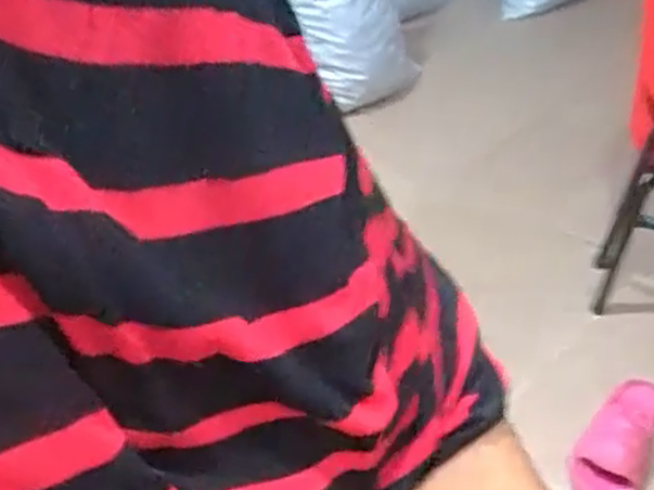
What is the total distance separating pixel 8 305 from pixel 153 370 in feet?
0.10

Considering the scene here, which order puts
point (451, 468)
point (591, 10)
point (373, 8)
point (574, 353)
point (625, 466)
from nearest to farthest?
point (451, 468), point (625, 466), point (574, 353), point (373, 8), point (591, 10)

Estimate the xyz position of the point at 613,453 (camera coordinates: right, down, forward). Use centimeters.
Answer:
(39.6, 29.0, 105.1)

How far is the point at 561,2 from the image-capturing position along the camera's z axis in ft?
8.80

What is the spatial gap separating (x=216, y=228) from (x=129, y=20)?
0.05m

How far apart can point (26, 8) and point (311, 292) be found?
0.09m

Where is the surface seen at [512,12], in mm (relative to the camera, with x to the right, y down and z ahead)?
(657, -827, 2724)

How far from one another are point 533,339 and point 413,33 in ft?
4.68

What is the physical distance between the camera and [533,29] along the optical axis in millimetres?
2749

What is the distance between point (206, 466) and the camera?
18.1cm

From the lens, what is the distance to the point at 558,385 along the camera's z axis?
1.40 metres

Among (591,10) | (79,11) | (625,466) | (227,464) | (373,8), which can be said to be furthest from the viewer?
(591,10)

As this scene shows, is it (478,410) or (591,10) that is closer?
(478,410)

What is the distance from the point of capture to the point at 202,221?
0.17m

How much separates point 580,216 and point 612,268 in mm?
299

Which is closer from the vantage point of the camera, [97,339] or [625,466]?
[97,339]

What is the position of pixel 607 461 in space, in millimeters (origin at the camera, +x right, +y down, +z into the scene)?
(389, 301, 1051)

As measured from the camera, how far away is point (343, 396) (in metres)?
0.19

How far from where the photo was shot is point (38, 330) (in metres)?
0.15

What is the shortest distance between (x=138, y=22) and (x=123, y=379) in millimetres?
68

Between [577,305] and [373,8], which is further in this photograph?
[373,8]

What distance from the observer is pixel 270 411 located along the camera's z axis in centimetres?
18.4

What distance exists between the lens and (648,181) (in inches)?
44.43
